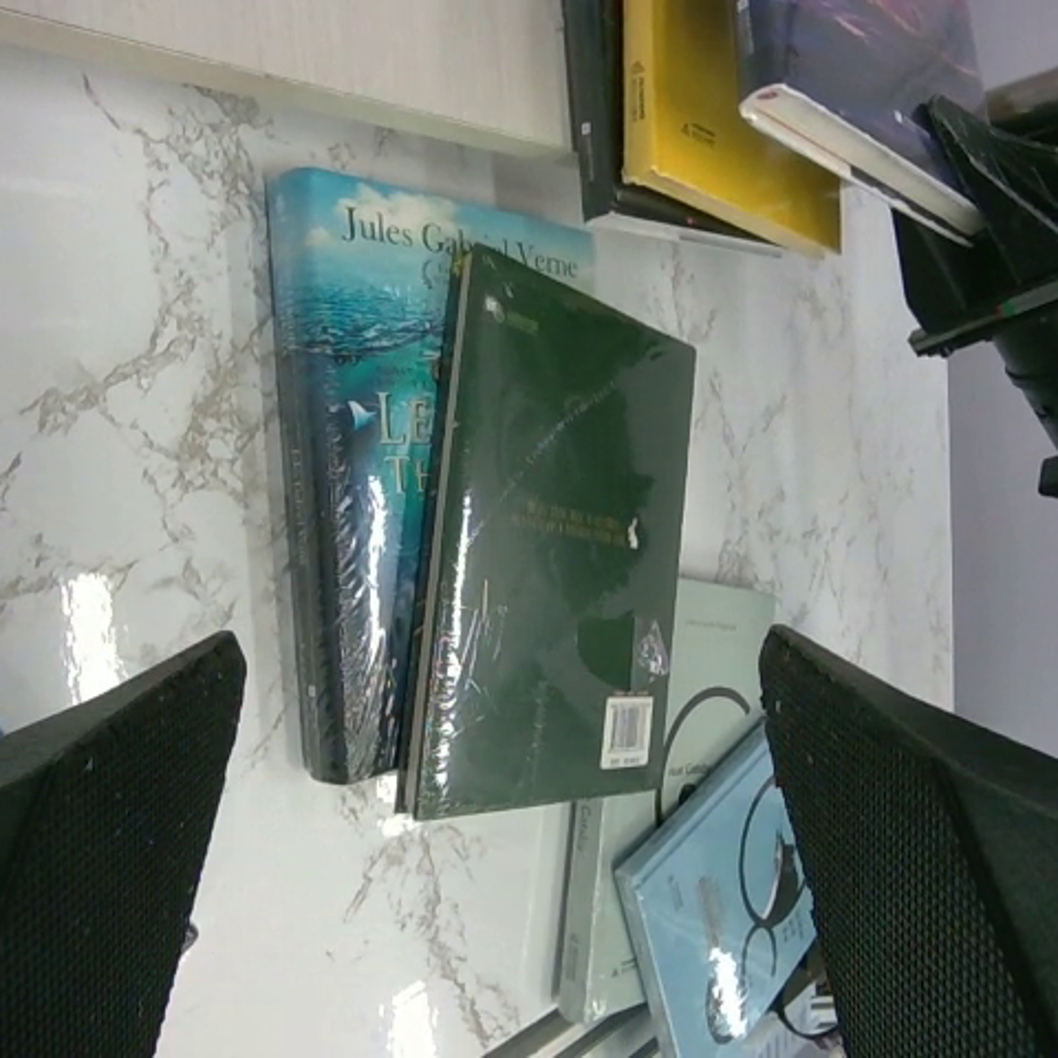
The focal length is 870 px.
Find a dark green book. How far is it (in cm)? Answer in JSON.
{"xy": [545, 629], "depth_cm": 35.3}
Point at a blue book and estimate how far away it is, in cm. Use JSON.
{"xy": [717, 902], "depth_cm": 45.8}
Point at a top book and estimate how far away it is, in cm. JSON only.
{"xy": [838, 76], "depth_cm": 28.1}
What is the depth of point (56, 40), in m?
0.209
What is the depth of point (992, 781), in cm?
8.0
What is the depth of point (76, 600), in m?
0.267
